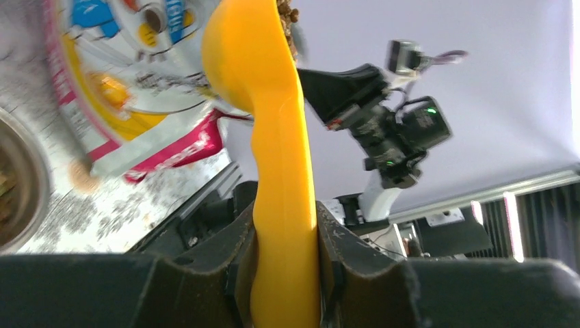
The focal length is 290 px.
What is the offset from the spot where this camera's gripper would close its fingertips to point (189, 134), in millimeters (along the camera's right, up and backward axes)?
(-120, 57, -200)

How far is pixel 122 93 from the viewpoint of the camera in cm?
29.8

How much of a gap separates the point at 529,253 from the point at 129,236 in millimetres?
4194

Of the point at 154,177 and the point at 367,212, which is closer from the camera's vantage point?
the point at 154,177

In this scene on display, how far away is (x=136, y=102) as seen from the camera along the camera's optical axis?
307 millimetres

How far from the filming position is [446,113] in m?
0.781

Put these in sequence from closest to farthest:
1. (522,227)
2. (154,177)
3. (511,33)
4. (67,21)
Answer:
1. (67,21)
2. (154,177)
3. (511,33)
4. (522,227)

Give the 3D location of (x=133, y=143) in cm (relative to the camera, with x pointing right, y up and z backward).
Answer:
(-18.3, 2.8, -33.7)

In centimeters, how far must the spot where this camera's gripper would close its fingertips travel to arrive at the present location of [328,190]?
75.3

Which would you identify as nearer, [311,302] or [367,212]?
[311,302]

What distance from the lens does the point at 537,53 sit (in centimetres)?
71.6

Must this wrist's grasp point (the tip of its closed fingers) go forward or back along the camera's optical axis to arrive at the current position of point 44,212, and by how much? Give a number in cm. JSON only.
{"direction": "forward", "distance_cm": 9.0}

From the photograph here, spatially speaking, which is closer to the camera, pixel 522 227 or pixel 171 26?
pixel 171 26

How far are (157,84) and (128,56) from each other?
3.7 centimetres

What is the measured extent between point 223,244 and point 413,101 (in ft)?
1.335

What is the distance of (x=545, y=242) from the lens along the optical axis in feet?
9.747

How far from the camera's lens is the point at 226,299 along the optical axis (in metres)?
0.066

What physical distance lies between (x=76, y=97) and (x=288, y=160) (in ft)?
1.033

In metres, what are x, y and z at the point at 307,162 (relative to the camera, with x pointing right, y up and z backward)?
(0.006, 0.002, -0.116)

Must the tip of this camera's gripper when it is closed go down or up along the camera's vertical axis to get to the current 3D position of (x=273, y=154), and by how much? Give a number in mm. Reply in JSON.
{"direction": "up", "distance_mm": 24}

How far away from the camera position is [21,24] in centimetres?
32.9

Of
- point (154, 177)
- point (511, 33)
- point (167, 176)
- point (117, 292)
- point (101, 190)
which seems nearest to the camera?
point (117, 292)

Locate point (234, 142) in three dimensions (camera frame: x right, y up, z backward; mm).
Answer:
(-169, 73, -867)

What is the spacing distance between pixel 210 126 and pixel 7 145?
0.618ft

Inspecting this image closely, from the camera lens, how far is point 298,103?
12.4 centimetres

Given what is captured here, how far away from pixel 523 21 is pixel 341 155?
543 mm

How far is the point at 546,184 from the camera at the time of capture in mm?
792
